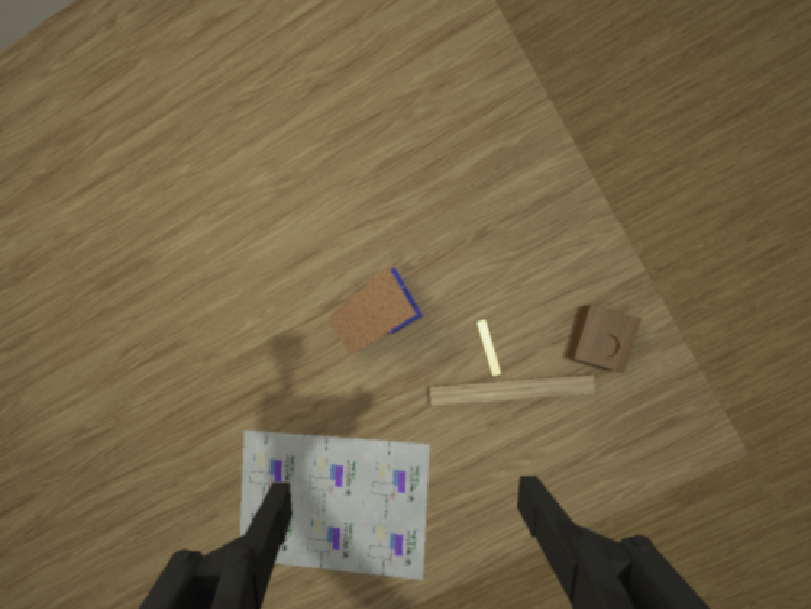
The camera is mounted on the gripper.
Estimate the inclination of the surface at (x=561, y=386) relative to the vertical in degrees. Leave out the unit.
89

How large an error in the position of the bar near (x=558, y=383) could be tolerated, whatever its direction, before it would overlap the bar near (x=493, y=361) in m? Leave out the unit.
0.008

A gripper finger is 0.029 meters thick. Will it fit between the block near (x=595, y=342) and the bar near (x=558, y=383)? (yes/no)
no

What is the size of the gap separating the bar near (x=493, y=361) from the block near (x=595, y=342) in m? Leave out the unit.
0.099

